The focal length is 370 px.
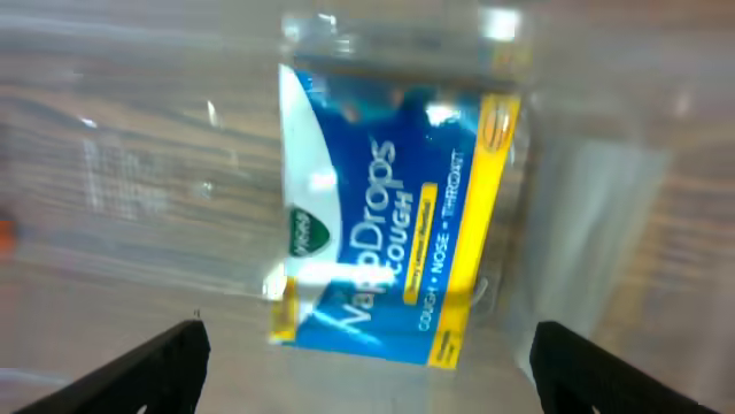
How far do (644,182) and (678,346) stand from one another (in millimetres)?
86

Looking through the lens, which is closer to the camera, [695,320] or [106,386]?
[106,386]

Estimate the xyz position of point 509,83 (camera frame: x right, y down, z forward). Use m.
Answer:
(0.060, -0.051, 0.154)

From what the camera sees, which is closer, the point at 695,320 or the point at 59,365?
the point at 695,320

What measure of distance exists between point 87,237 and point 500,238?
0.693 ft

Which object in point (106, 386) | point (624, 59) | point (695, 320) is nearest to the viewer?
point (106, 386)

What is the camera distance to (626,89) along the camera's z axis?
5.89 inches

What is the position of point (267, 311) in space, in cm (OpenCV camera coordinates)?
(-5.1, 5.6, 19.7)

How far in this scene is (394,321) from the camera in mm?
144

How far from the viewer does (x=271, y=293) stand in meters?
0.19

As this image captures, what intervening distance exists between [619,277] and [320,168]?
5.83 inches

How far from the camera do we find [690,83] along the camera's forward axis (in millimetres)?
147

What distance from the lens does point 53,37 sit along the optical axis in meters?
0.17

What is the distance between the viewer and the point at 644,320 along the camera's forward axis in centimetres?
17.6

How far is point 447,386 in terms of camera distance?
198 millimetres

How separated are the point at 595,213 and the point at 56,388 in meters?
0.32

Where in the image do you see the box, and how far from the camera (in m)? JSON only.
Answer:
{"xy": [391, 219], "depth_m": 0.130}

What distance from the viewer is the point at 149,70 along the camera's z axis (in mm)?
168
